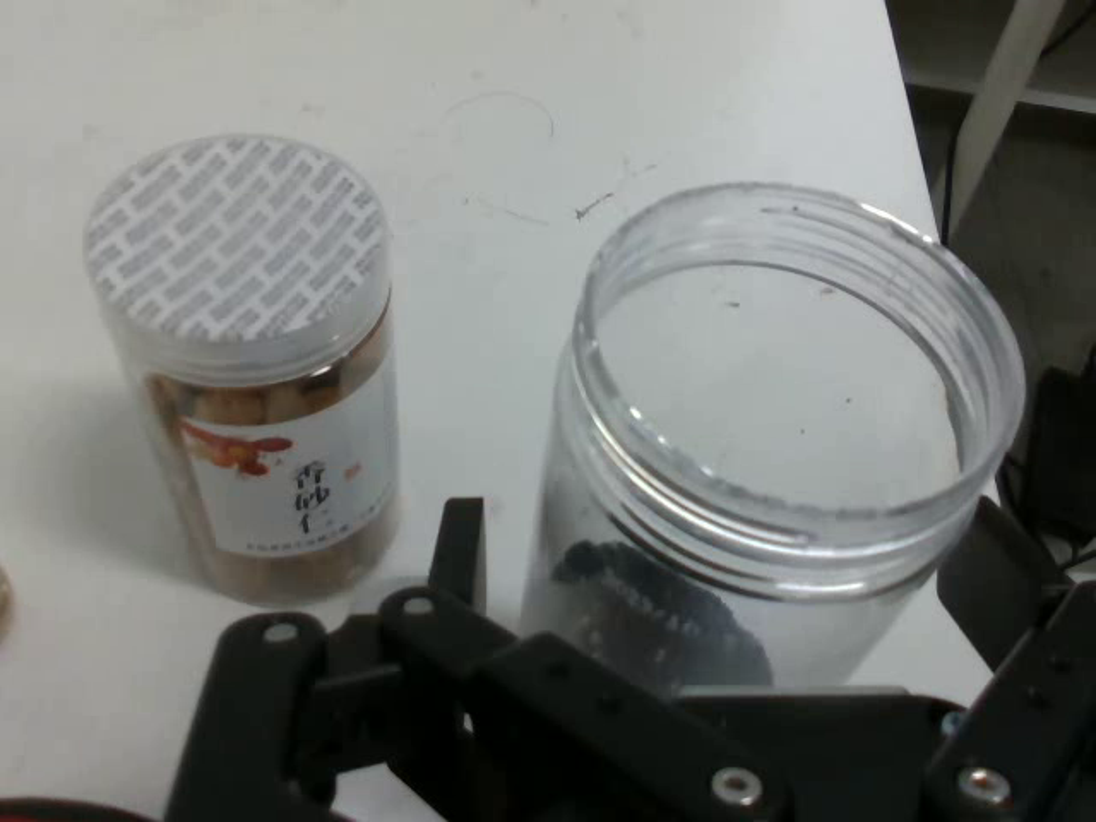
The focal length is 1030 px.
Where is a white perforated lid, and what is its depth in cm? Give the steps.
Position in the image: (237, 249)
Opposite edges: (88, 266), (386, 253)
Size in pixels = √((386 - 88)² + (266 - 253)²) = 298 px
Physical size ≈ 6.1 cm
Depth = focal length · physical size / size in pixels = 1030 · 6.1 / 298 = 21.1 cm
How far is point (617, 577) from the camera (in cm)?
15.2
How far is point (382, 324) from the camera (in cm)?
23.9
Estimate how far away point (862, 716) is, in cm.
11.4
